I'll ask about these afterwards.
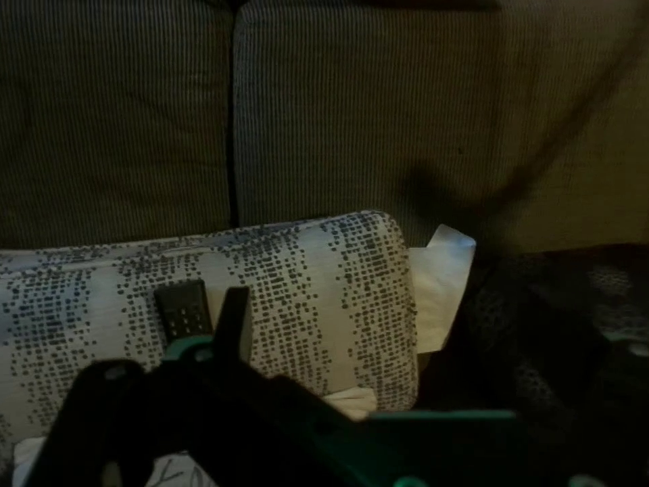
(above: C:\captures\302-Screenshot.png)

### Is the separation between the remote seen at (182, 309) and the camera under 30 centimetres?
no

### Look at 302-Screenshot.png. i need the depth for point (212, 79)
roughly 61.9 centimetres

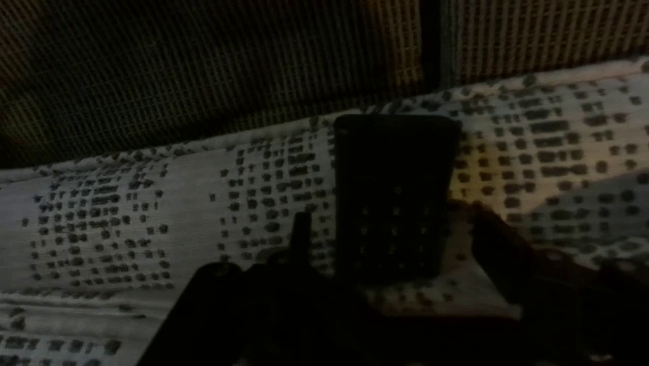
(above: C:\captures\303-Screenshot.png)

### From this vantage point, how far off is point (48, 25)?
roughly 22.1 centimetres

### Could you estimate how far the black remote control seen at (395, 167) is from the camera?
roughly 15.3 centimetres

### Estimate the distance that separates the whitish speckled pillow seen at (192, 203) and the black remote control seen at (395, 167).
roughly 10.7 centimetres

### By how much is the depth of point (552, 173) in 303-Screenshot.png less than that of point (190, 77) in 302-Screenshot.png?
45.7 centimetres

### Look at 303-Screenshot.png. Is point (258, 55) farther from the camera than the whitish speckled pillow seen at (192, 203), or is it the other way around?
point (258, 55)

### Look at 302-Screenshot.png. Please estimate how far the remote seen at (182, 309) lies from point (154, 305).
roughly 4.6 centimetres

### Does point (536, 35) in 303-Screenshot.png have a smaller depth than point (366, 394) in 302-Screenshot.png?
yes

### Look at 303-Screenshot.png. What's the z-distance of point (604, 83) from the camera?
roughly 16.6 centimetres

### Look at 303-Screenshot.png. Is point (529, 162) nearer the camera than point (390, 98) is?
yes

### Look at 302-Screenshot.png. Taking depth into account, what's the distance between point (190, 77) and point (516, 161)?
roughly 45.4 centimetres

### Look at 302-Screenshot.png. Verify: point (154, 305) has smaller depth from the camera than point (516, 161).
yes

